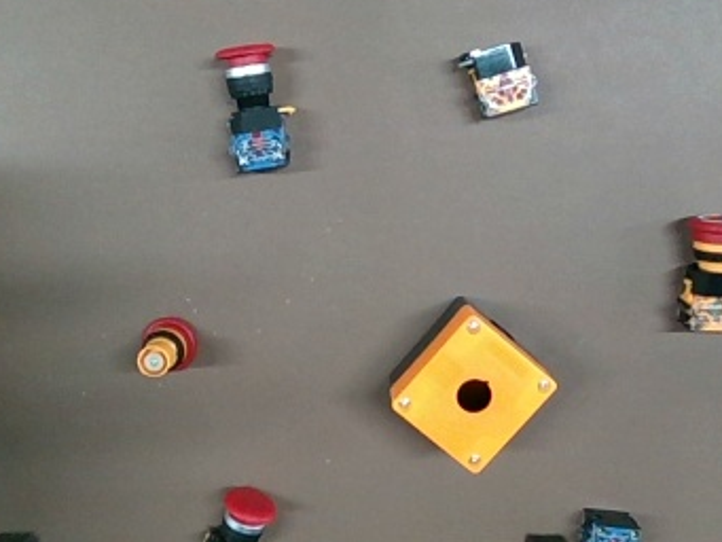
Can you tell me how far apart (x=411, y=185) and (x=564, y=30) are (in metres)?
0.138

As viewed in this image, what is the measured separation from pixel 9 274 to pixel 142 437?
14.4cm

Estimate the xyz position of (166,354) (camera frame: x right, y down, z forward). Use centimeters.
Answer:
(-12.4, 5.3, 52.0)

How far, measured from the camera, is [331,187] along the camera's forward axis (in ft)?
1.783

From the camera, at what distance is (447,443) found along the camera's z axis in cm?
50.9

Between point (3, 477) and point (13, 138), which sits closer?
point (13, 138)

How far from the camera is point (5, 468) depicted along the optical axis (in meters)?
0.577

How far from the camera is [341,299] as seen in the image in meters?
0.556

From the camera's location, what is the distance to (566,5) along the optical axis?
524 mm

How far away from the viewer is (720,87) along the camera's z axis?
533mm

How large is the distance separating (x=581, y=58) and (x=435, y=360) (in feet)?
0.710

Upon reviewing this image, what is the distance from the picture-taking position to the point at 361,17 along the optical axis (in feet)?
1.723

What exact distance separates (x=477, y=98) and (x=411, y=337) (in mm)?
165

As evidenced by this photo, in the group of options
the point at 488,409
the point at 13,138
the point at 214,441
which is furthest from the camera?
the point at 214,441

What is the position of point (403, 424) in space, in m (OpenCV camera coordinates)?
(0.029, 0.107, 0.571)

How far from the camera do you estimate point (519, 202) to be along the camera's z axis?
0.545 metres

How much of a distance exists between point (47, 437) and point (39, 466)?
0.024m

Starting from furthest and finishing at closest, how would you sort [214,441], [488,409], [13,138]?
1. [214,441]
2. [13,138]
3. [488,409]

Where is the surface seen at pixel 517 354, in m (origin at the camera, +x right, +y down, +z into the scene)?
(0.095, 0.051, 0.499)

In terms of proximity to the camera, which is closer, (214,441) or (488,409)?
(488,409)

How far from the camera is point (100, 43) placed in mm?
528

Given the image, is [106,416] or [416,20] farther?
[106,416]

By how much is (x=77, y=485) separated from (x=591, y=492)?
1.201 feet
